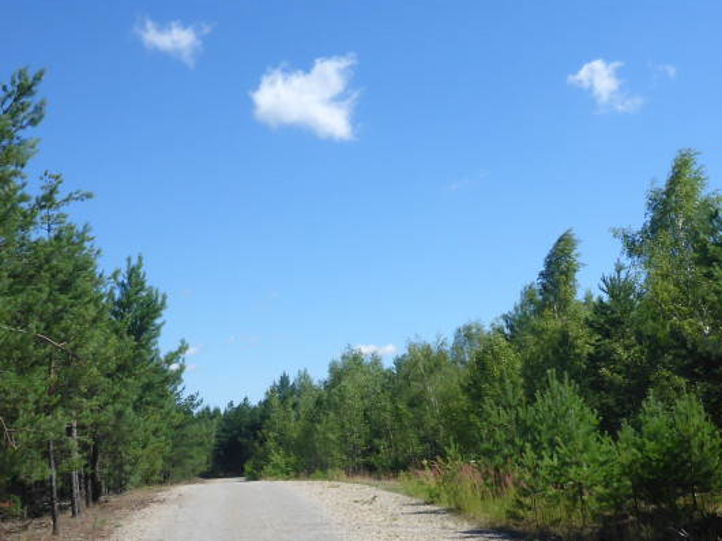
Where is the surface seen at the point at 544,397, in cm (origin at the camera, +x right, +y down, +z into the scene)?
(410, 287, 1587)

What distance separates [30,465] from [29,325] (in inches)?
144

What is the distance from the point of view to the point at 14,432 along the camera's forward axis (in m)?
16.2

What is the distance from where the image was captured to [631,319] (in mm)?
25677

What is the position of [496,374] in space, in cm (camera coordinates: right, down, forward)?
(553, 430, 2904)

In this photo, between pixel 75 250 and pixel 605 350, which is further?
pixel 605 350

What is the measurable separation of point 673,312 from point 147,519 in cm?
1868

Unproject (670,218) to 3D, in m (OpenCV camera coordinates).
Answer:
(13.45, -2.11, 31.64)

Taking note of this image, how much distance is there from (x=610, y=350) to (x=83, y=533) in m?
18.4

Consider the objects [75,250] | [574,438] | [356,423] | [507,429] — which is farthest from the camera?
[356,423]

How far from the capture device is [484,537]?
1497cm

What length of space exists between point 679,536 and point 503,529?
472 cm

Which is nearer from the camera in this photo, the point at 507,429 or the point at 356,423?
the point at 507,429

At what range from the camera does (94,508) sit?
87.3 feet

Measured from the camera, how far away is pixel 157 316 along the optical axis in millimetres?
31188

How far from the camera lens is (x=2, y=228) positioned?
15237 mm

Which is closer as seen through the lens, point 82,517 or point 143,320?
point 82,517

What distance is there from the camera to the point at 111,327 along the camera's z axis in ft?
88.7

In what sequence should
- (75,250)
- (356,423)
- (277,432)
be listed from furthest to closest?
(277,432) → (356,423) → (75,250)

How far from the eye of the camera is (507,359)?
3084 cm

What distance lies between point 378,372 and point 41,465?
47842mm

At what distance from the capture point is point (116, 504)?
2779 cm

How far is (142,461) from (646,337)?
2092 cm
